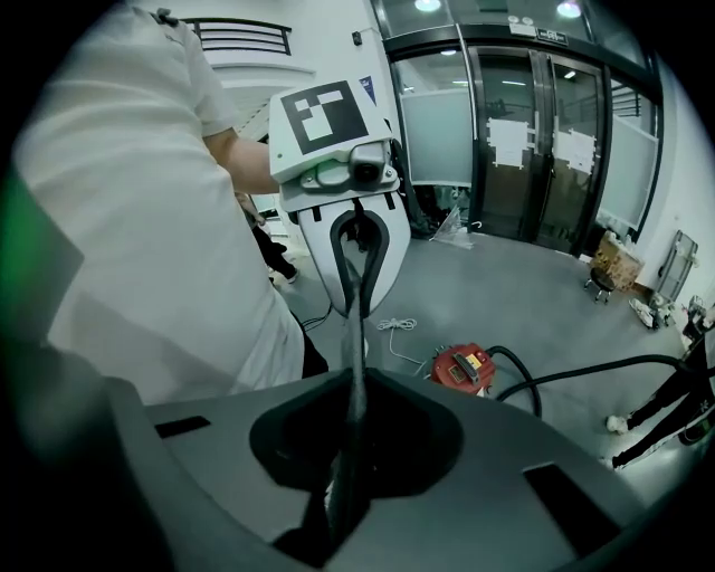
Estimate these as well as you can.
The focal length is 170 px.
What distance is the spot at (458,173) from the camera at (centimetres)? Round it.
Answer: 181 cm.
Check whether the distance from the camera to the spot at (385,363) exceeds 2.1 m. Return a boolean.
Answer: False
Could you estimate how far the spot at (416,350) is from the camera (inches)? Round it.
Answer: 45 in.
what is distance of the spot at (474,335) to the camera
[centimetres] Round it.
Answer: 109 cm.
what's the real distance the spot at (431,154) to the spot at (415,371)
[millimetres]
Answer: 2529 mm.
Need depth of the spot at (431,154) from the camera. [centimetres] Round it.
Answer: 182 cm.
